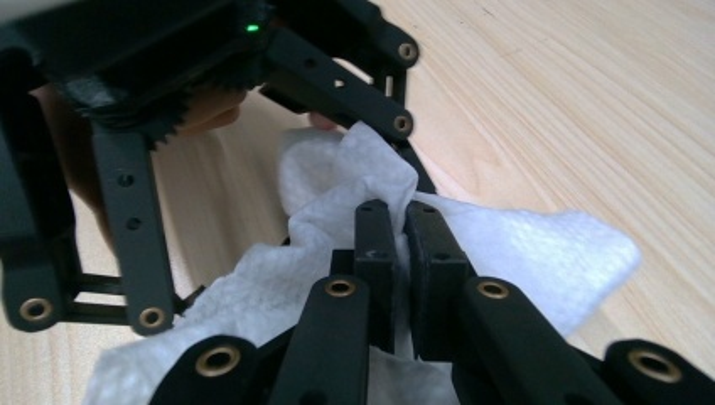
**Question:** Camera-to-wipe seen at (354, 178) range? No need to be exact.
**Answer:** As far as I can tell, the wipe seen at (354, 178) is 95 millimetres from the camera.

**Question:** Point (446, 64) from the wipe seen at (354, 178), distance? No need to be exact.
**Answer:** Point (446, 64) and the wipe seen at (354, 178) are 166 millimetres apart.

**Question:** From where this photo was taken, how far away is point (231, 247)? No need to be exact.
**Answer:** The photo places point (231, 247) at a depth of 155 millimetres.

**Question:** Seen from the camera, which is farther off, point (439, 56) or point (360, 129)?
**Answer:** Between point (439, 56) and point (360, 129), the greater distance from the camera belongs to point (439, 56).

**Question:** Quick sanity check: point (525, 179) more than 400 millimetres out from the camera? True or false?
**Answer:** False

